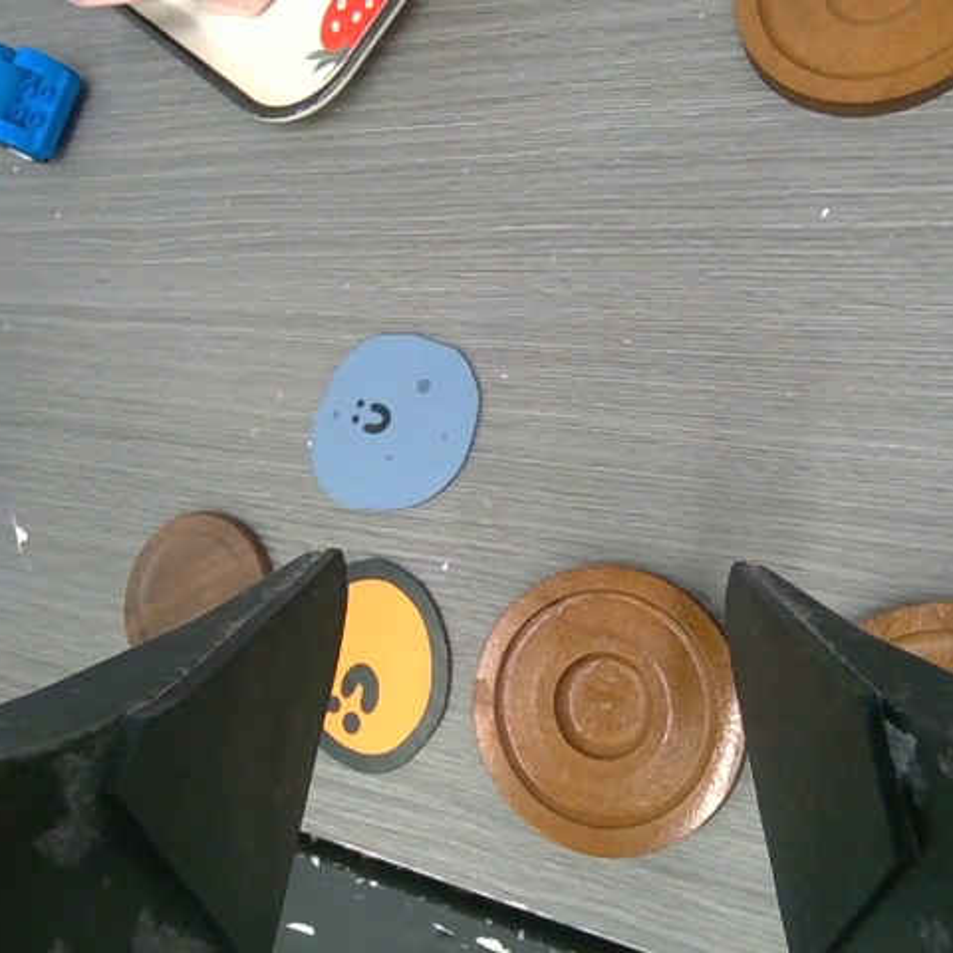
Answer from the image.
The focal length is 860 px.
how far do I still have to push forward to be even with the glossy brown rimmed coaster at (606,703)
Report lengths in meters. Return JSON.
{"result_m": 0.062}
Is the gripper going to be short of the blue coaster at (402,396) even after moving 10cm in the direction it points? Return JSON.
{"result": true}
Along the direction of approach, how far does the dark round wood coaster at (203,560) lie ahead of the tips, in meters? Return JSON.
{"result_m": 0.151}
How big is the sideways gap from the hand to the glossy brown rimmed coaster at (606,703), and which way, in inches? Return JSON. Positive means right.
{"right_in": 1.1}
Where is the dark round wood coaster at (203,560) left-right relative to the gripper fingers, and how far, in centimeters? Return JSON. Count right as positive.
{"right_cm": -16.3}
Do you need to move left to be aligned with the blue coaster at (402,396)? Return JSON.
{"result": true}
